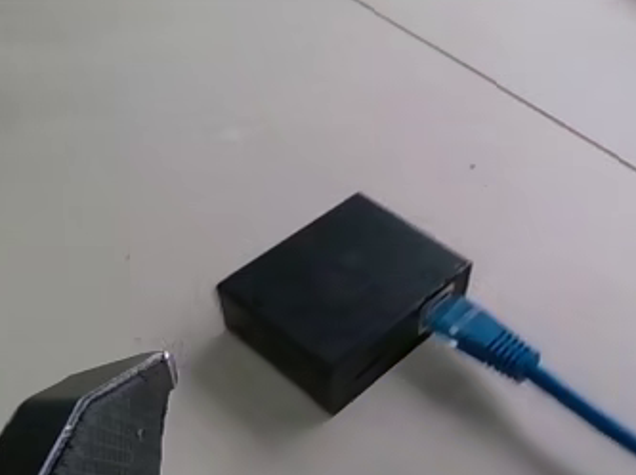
What distance is the small black box from the camera at in inches? A rough figure will do. Just the number.
8
With the gripper opened to 4 inches, will the small black box fit between the fingers?
yep
